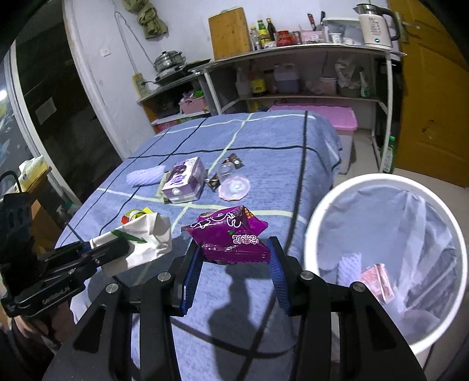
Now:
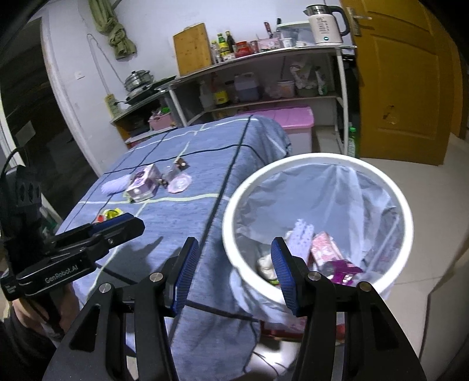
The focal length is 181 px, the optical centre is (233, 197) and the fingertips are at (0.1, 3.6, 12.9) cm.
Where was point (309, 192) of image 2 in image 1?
[377, 215]
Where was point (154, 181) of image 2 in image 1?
[199, 181]
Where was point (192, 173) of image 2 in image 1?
[249, 175]
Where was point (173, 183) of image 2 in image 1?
[226, 186]
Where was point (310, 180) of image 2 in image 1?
[380, 203]
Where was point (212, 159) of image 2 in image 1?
[275, 161]
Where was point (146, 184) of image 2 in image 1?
[190, 185]
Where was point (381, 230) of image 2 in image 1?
[435, 267]
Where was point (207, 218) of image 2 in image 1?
[283, 246]
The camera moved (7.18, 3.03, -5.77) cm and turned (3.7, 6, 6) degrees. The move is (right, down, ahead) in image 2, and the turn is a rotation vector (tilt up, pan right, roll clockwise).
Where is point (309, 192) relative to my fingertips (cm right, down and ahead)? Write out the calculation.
Same point in image 1: (377, 215)
Lens distortion: too large to triangulate
Estimated depth ≈ 29.4 cm
Right of the camera ≈ 13.3 cm
Down from the camera ≈ -0.9 cm
From the fingertips = (right, down, depth) − fingertips = (13.3, -0.9, 29.4) − (0.1, 3.6, 12.9) = (13.2, -4.5, 16.5) cm
Would closing now pinch that exact spot? no
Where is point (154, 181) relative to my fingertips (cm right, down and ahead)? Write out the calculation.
Same point in image 1: (199, 181)
Lens distortion: too large to triangulate
Estimated depth ≈ 33.2 cm
Right of the camera ≈ -15.5 cm
Down from the camera ≈ -3.1 cm
From the fingertips = (right, down, depth) − fingertips = (-15.5, -3.1, 33.2) − (0.1, 3.6, 12.9) = (-15.6, -6.7, 20.3) cm
Would closing now pinch that exact spot? no
